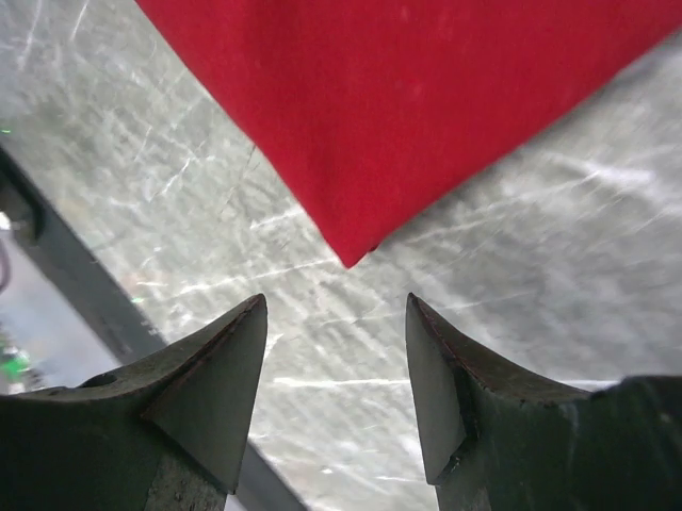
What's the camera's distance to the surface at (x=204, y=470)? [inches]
3.4 in
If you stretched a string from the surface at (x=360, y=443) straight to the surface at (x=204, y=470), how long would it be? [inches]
8.0 in
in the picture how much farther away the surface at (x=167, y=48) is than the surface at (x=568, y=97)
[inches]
3.5 in
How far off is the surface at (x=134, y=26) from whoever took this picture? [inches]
8.6 in
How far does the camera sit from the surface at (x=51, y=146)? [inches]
13.0 in
